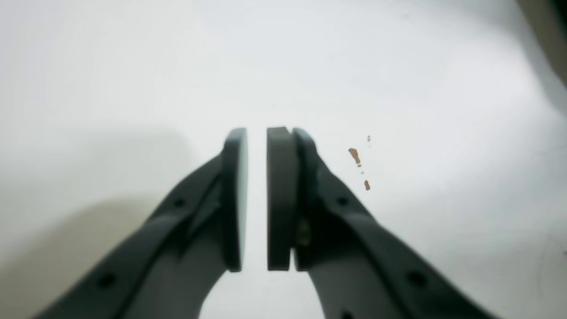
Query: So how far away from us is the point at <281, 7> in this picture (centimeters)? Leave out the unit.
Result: 17.7
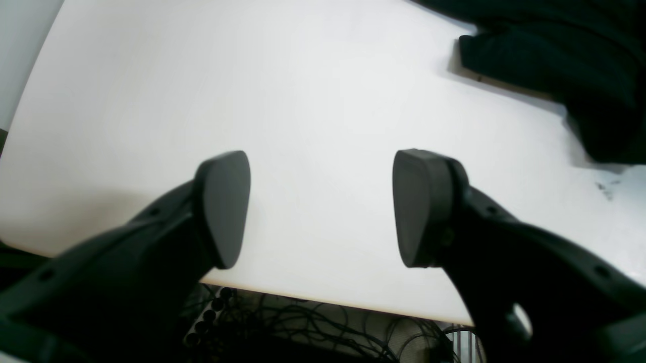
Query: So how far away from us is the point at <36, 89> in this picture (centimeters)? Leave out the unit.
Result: 28.1
